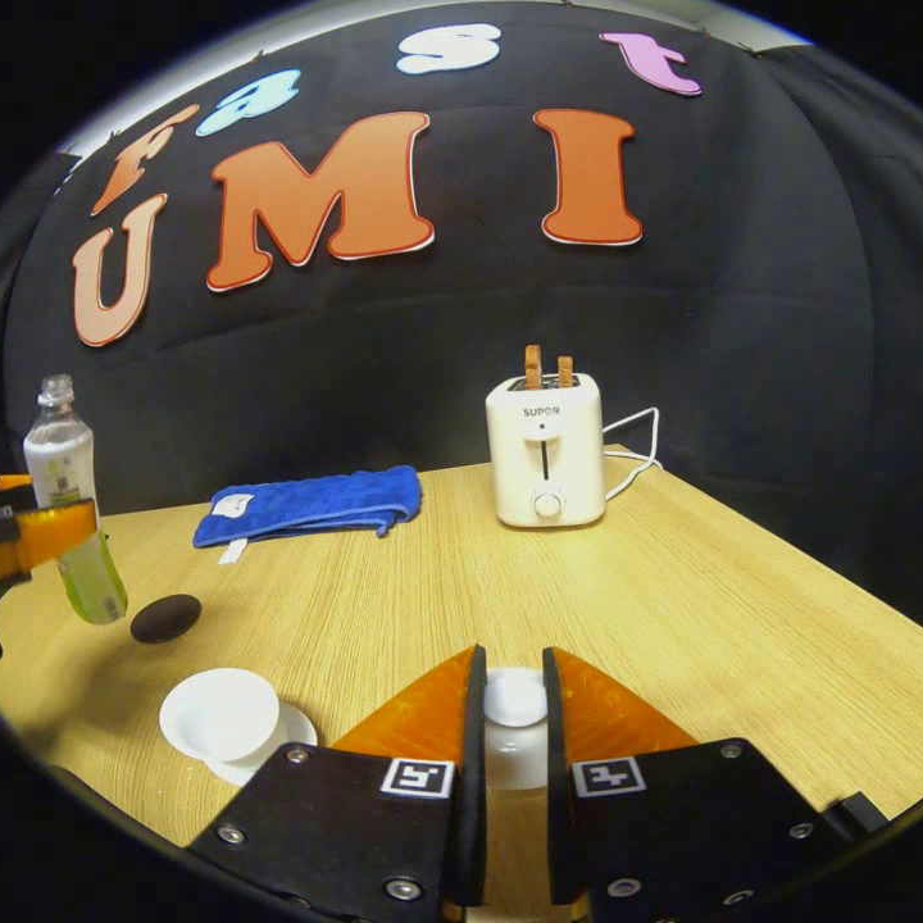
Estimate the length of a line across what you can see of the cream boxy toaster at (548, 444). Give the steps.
Actual size ≈ 12.2 cm
Opposite edges: (490, 448), (601, 441)
Size in pixels = sqrt((601 - 490)^2 + (448 - 441)^2) = 111 px
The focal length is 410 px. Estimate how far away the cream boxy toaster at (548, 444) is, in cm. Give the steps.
Depth = focal length * actual size / size in pixels = 410 * 12.2 / 111 = 45.1 cm
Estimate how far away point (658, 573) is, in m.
0.343
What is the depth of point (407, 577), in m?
0.399
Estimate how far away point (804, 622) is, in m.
0.231
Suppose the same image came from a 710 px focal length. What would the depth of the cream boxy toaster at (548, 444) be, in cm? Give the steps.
Depth = focal length * actual size / size in pixels = 710 * 12.2 / 111 = 78.0 cm
